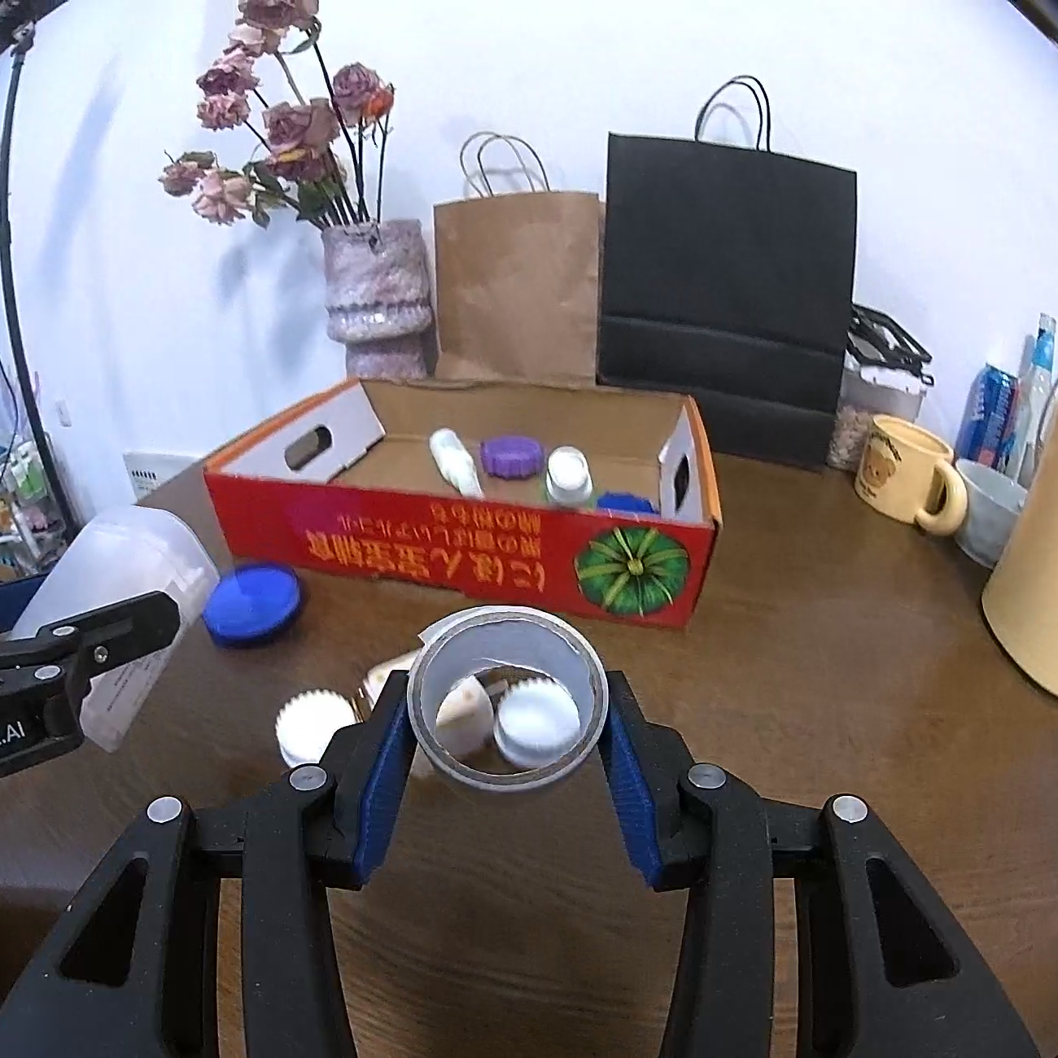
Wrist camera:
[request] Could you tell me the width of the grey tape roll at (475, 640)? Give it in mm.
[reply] A gripper closing on the grey tape roll at (475, 640) needs an opening of about 42 millimeters.
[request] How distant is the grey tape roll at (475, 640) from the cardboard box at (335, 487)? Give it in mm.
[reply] The cardboard box at (335, 487) and the grey tape roll at (475, 640) sit about 182 millimeters from each other.
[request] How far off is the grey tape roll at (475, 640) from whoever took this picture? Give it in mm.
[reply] Looking through the camera, the grey tape roll at (475, 640) is about 120 millimeters away.
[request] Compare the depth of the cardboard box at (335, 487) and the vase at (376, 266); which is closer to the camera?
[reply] Checking the cardboard box at (335, 487) against the vase at (376, 266), the one with less depth is the cardboard box.
